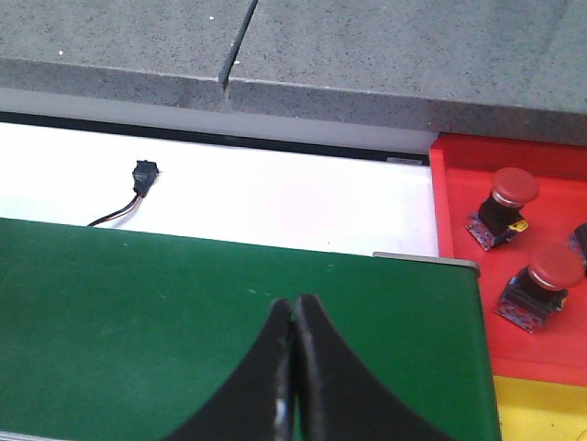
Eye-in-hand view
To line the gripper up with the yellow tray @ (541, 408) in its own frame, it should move 17.9 centimetres to the right and 18.2 centimetres down.
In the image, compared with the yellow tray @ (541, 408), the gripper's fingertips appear higher.
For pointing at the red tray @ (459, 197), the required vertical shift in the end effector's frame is down.
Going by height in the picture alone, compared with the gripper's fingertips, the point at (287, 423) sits lower.
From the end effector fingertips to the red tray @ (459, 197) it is 39.0 centimetres.
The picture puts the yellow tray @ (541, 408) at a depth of 33.3 centimetres.
